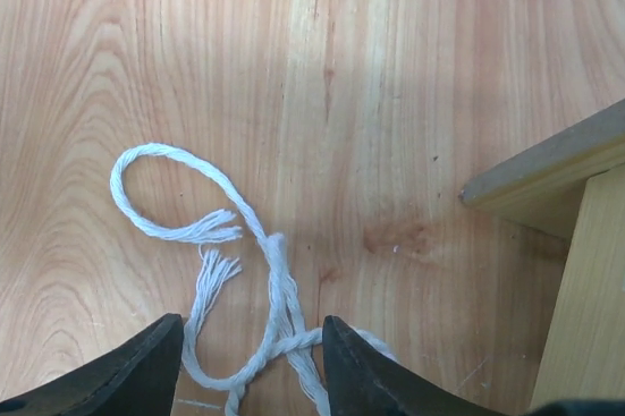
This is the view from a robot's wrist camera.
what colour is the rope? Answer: white
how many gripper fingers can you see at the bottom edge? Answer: two
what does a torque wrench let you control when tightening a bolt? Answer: how much torque is applied
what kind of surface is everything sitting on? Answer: a wood-grain surface
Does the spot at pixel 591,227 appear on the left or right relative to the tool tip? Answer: right
